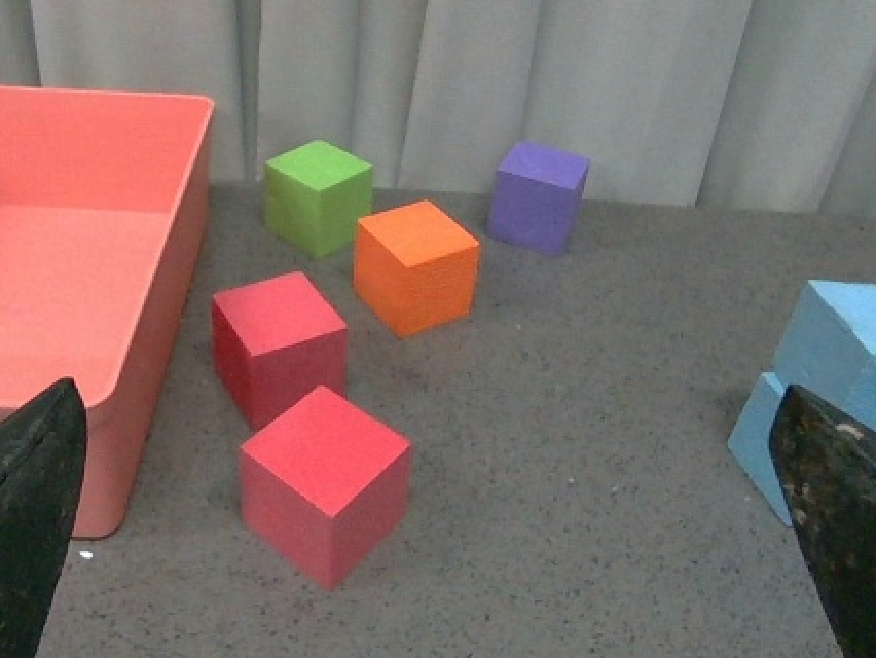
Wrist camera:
How wide is the cube at pixel (327, 473), so I know how far to open the claw in mm? Leave out the unit.
82

How much distance separates the camera from the cube at pixel (327, 473) in mm? Leave out the unit.
378

